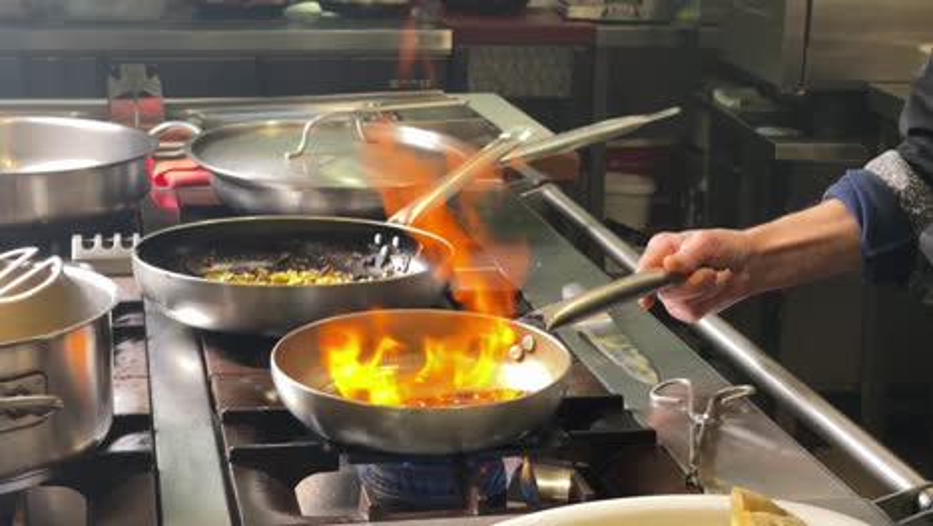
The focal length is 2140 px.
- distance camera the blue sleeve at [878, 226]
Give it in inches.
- That's 80.8 inches.
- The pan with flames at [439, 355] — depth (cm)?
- Close to 174.2 centimetres.
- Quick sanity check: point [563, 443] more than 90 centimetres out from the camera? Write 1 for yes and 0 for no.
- 1
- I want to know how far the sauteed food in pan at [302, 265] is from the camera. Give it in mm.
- Around 1956 millimetres.
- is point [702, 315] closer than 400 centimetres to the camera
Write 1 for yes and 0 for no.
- 1
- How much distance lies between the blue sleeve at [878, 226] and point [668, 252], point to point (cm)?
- Straight line: 30.3 centimetres.
